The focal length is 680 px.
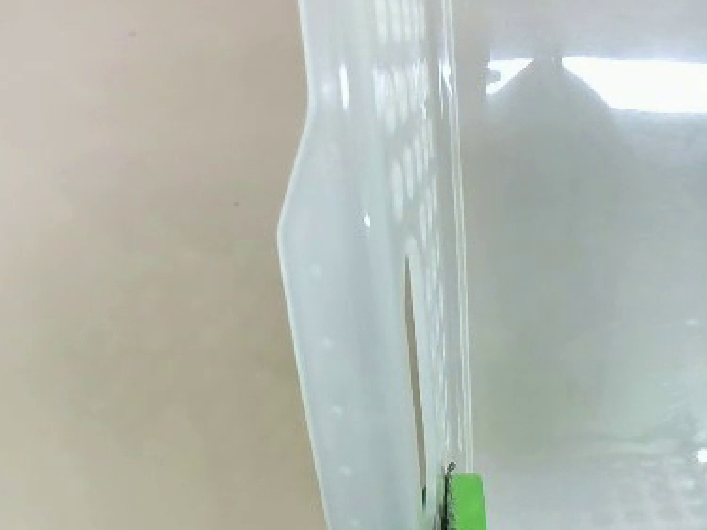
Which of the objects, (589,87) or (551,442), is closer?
(589,87)

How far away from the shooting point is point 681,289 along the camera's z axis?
17.8 cm

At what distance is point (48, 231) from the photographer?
193 millimetres

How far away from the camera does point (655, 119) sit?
167mm

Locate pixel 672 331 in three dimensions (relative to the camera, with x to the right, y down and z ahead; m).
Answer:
(0.092, 0.018, 0.182)

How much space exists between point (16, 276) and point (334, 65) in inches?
6.21

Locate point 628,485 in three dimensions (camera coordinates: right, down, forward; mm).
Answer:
(88, 70, 199)

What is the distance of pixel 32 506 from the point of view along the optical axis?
23.8 cm

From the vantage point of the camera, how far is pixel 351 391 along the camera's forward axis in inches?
3.57

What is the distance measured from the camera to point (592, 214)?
176 millimetres

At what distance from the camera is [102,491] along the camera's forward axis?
0.226 m

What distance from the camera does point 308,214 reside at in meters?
0.086

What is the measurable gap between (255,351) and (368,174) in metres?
0.114

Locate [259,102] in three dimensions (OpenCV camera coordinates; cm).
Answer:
(-2.4, -4.1, 16.8)

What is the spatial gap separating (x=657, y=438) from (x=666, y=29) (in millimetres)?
123

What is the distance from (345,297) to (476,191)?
0.323ft

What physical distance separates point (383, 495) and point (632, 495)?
0.465ft

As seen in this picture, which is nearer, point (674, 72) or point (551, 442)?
point (674, 72)

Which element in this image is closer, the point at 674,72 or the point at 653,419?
the point at 674,72

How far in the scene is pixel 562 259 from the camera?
0.181 metres
